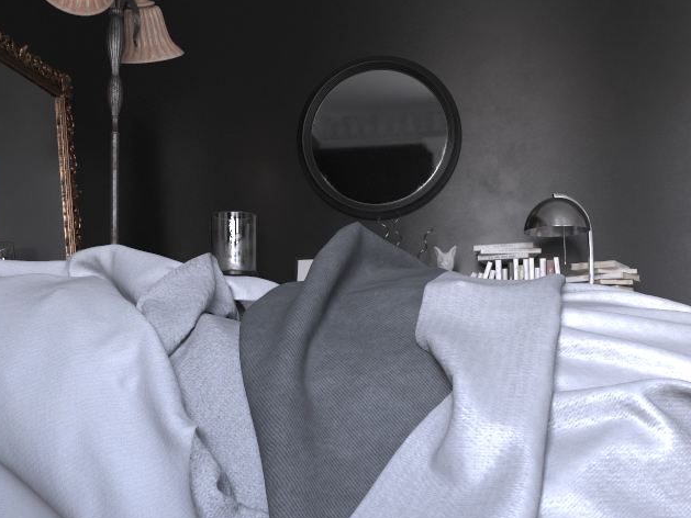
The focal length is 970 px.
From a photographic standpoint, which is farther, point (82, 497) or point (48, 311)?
point (48, 311)

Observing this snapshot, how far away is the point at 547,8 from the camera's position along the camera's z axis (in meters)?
5.42

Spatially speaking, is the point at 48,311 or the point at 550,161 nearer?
the point at 48,311

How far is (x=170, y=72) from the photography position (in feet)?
18.9

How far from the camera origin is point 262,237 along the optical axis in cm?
553

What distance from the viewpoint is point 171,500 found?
1249mm

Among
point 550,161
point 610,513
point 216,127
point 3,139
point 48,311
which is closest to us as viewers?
point 610,513

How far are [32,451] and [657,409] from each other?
0.87m

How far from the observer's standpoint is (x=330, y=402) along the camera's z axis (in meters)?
1.31

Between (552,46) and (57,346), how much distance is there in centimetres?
438

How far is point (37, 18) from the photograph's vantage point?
16.4 ft

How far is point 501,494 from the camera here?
1.12 meters

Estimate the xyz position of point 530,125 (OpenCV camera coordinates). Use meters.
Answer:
(1.01, -0.73, 5.35)

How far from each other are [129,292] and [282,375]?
1.81ft

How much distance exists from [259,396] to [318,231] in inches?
165

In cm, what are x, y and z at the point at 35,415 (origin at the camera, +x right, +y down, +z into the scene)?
(-45, 23, 143)

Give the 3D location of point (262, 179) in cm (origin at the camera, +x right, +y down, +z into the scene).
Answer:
(-47, -45, 557)

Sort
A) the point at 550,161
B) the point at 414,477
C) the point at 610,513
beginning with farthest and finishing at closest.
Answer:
the point at 550,161 → the point at 414,477 → the point at 610,513

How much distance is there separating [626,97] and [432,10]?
3.88ft

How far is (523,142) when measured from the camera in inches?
211

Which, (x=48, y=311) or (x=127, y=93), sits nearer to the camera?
(x=48, y=311)

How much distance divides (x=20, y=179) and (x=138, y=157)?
1221 mm

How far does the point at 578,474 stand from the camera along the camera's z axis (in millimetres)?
1141
